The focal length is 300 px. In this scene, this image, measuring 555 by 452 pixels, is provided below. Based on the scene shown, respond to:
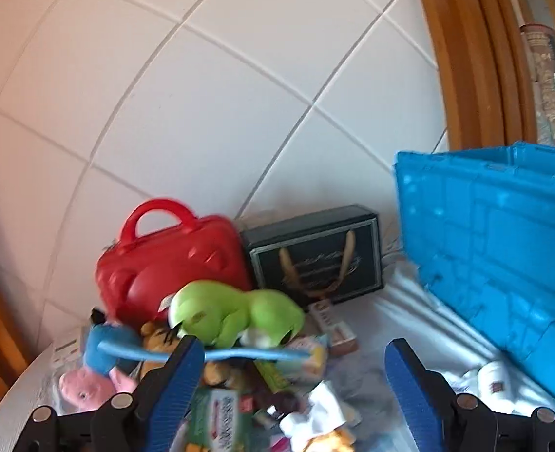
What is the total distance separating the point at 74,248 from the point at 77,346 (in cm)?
26.2

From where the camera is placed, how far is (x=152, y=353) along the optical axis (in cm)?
32.6

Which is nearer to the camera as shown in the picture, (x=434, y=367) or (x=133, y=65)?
(x=434, y=367)

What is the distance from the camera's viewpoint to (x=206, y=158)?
2.377 ft

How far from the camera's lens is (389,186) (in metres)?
0.87

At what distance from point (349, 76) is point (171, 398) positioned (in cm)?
86.4

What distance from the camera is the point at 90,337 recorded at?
1.399 ft

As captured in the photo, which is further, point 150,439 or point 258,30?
point 258,30

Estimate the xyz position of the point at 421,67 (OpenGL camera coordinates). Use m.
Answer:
(0.454, 0.532, -0.799)

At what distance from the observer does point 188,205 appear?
74.0cm

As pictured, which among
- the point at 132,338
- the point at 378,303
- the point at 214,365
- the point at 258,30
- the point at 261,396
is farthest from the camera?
the point at 258,30

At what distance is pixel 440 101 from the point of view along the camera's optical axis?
84.2 cm

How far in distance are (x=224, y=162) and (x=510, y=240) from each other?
64.1 cm

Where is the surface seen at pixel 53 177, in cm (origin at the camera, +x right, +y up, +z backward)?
(-58.6, 14.6, -62.1)

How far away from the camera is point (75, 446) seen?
0.181 ft

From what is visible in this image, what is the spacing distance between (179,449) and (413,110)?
1.01 m

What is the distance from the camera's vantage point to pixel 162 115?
0.67m

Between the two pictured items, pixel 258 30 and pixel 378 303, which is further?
pixel 258 30

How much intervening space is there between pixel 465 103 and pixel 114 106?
3.235 ft

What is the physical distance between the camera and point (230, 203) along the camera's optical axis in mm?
766

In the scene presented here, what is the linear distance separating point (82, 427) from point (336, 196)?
2.687ft

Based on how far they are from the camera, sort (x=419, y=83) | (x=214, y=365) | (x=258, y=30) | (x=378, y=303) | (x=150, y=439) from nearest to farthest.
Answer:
1. (x=150, y=439)
2. (x=214, y=365)
3. (x=378, y=303)
4. (x=258, y=30)
5. (x=419, y=83)

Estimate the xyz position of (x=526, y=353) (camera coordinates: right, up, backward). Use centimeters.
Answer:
(32.3, -15.3, -26.1)
